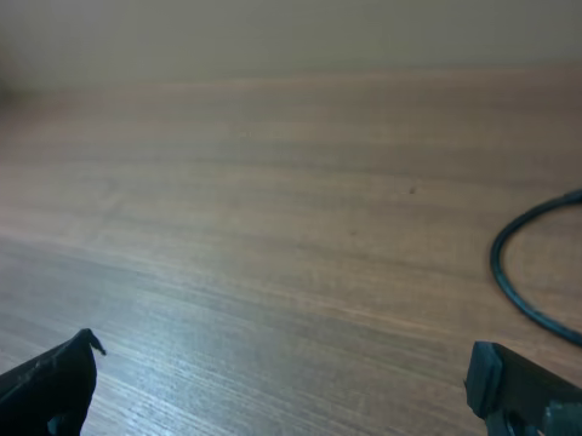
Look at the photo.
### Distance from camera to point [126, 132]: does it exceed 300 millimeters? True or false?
true

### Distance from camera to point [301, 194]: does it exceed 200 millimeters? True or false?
true

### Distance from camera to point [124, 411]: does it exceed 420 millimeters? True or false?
false

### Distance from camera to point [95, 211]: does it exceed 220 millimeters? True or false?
true

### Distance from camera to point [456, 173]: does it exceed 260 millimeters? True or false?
true

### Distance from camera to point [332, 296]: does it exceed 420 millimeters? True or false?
false

